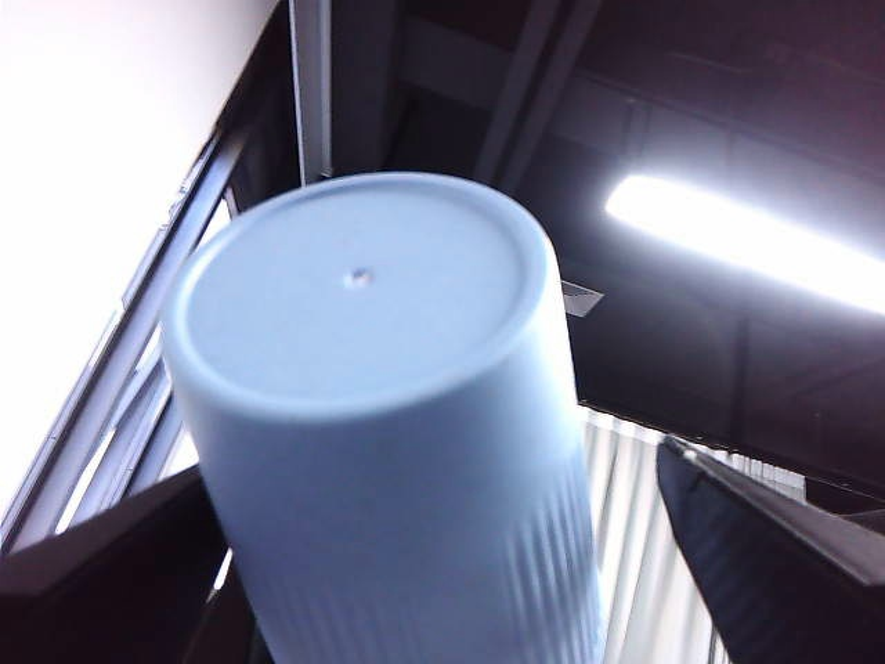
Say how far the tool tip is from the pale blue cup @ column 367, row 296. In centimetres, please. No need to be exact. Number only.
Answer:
6
